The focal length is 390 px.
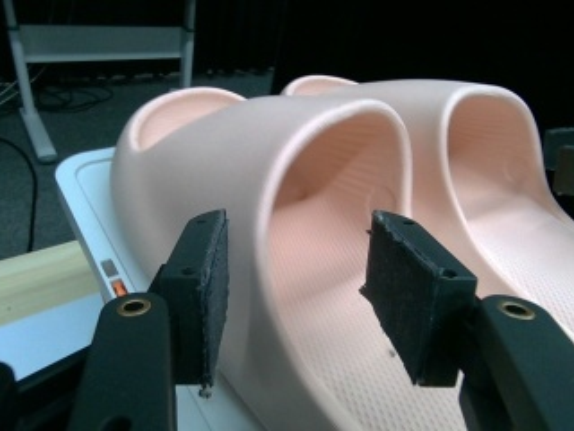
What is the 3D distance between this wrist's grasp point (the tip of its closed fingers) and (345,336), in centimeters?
3.8

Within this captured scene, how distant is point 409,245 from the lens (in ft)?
0.277

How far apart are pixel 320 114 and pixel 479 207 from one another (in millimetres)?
132

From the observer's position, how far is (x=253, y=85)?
2481 mm

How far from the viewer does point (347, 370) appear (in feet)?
0.384

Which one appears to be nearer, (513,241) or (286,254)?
(286,254)

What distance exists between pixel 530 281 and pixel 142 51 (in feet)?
6.595

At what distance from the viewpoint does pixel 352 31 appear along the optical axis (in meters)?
1.457

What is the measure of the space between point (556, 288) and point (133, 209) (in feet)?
0.589

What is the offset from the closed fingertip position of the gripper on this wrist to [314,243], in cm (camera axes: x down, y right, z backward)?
(0.4, 0.9, -5.5)

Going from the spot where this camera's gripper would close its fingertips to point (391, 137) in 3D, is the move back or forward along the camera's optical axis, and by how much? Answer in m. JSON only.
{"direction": "forward", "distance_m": 0.041}

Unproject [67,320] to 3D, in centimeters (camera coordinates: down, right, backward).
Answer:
(8.8, -18.4, -31.5)

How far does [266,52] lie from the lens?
101.46 inches

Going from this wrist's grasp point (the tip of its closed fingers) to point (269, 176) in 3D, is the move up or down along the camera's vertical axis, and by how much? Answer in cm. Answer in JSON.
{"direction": "up", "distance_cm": 1.9}

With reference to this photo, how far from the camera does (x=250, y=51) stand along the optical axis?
2.488 meters

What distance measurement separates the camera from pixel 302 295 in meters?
0.140

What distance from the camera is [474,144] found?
9.13 inches

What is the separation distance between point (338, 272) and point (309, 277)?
0.013 meters

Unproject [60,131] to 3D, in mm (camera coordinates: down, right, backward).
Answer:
(-366, -994, -1646)

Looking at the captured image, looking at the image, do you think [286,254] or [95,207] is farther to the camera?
[95,207]

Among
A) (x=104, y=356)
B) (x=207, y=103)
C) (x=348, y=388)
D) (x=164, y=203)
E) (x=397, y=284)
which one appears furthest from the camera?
(x=207, y=103)

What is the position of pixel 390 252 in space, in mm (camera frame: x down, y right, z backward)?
(8, 24, -91)

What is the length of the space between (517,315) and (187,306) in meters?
0.058

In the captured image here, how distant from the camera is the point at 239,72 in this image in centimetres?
255.3

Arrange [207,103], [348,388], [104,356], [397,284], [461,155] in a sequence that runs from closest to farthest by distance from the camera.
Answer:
[104,356], [397,284], [348,388], [207,103], [461,155]

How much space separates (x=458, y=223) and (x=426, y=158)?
0.033m
